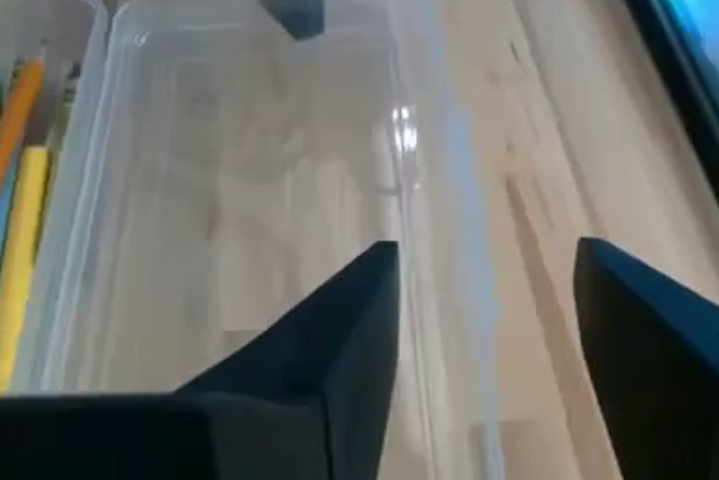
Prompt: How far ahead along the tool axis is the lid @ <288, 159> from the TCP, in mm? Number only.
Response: 149

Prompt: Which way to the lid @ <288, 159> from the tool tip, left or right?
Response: left

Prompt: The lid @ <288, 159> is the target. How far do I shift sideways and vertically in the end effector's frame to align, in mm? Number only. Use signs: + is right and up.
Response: [-71, -36]

